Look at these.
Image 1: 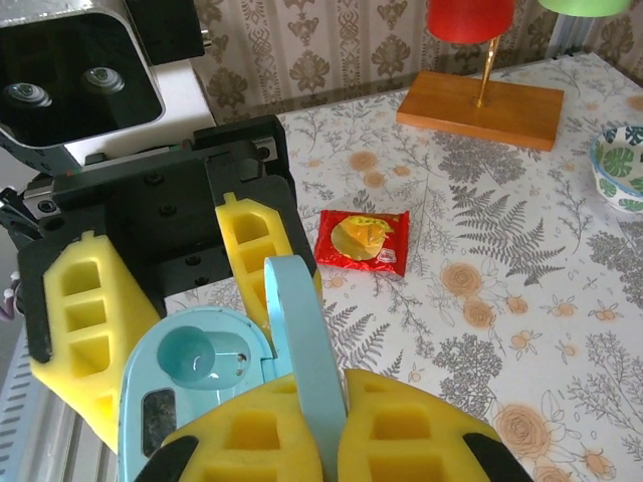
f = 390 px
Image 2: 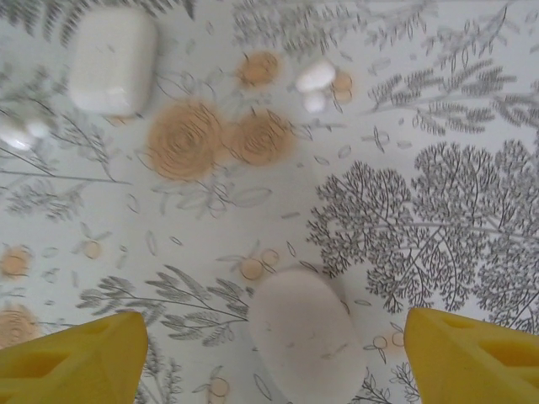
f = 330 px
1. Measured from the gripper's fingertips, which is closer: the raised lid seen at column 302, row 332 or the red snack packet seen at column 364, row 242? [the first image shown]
raised lid
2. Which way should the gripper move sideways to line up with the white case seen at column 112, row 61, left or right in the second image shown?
left
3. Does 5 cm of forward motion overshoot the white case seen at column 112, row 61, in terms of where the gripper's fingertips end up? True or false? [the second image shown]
False
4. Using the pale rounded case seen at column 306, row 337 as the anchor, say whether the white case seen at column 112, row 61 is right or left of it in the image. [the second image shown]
left
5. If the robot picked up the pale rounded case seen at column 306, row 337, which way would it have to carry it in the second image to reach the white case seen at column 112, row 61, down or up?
up
